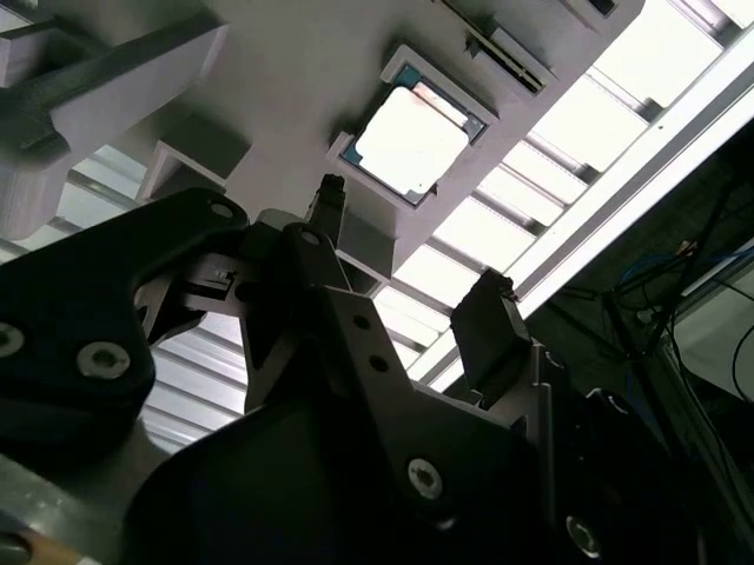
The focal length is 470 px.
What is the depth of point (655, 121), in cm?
22.4
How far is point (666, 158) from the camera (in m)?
0.235
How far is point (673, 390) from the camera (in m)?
1.023
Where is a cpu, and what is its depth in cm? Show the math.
Position in the image: (412, 141)
Edge pixels: (383, 183), (442, 95)
Span in the image = √((442 − 383)² + (183 − 95)²) = 106 px
Actual span ≈ 5.0 cm
Distance from the camera = focal length × actual span ÷ span in the image = 470 × 5.0 ÷ 106 = 22.2 cm
